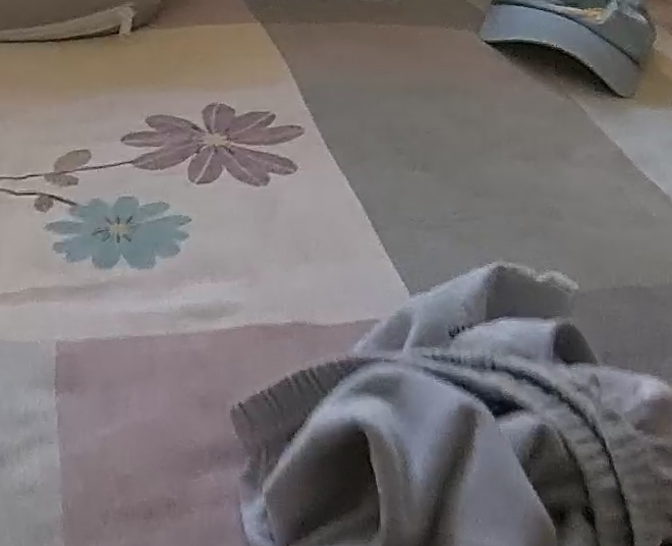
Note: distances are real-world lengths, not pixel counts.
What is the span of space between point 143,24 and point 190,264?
322 millimetres

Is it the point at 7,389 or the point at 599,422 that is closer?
the point at 599,422

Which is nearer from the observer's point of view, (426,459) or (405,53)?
(426,459)

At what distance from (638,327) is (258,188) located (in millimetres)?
225

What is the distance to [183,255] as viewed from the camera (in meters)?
0.374

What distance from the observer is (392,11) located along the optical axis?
0.701 metres

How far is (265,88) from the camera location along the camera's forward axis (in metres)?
0.532

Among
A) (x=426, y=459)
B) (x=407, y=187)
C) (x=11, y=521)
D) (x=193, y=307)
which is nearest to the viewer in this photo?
(x=426, y=459)

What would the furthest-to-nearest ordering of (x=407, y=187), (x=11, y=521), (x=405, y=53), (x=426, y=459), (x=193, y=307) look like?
(x=405, y=53) > (x=407, y=187) > (x=193, y=307) > (x=11, y=521) > (x=426, y=459)

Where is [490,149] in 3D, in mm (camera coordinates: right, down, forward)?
(107, -86, 512)

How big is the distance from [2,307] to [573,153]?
15.74 inches

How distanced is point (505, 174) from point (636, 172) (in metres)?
0.124

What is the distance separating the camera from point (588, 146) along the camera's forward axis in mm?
548

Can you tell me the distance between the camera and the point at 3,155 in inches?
16.83

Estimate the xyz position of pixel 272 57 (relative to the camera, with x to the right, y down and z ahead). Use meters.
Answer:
(-0.043, -0.167, 0.575)

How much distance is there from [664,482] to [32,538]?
0.693 ft

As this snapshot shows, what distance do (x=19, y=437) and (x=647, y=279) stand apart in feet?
1.156

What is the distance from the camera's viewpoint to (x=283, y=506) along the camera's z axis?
8.20 inches

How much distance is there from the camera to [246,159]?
0.453 metres

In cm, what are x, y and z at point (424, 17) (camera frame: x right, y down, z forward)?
(9.2, -24.4, 70.2)

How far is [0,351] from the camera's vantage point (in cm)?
30.3

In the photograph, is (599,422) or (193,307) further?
(193,307)

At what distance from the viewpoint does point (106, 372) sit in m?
0.305
